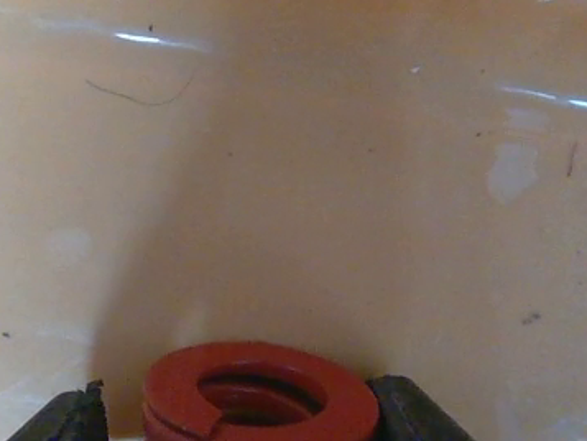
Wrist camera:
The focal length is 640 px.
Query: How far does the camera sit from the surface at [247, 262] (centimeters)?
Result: 9.3 cm
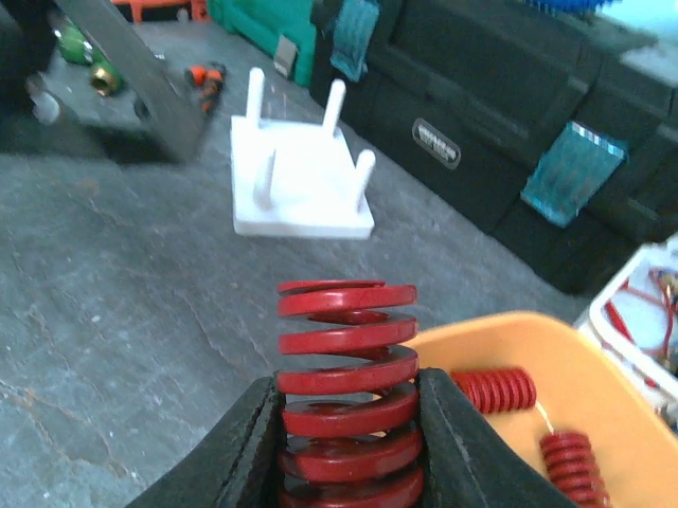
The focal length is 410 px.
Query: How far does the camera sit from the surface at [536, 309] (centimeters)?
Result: 36.1 cm
